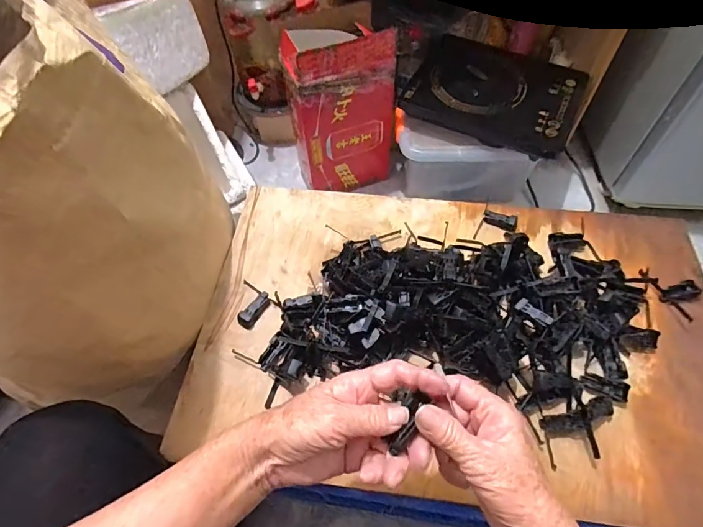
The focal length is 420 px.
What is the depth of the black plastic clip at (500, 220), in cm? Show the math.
Edge pixels: (482, 217), (517, 225)
Actual span ≈ 5.1 cm
Span in pixels = √((517 − 482)² + (225 − 217)²) = 36 px
Distance = focal length × actual span / span in pixels = 420 × 5.1 / 36 = 59.5 cm
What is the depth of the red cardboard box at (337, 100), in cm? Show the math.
Edge pixels: (337, 30), (337, 191)
Actual span ≈ 35.8 cm
Span in pixels = 191 − 30 = 161 px
Distance = focal length × actual span / span in pixels = 420 × 35.8 / 161 = 93.4 cm
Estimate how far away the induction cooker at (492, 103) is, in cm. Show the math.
Edge pixels: (413, 73), (575, 121)
Actual span ≈ 37.5 cm
Span in pixels = √((575 − 413)² + (121 − 73)²) = 169 px
Distance = focal length × actual span / span in pixels = 420 × 37.5 / 169 = 93.2 cm
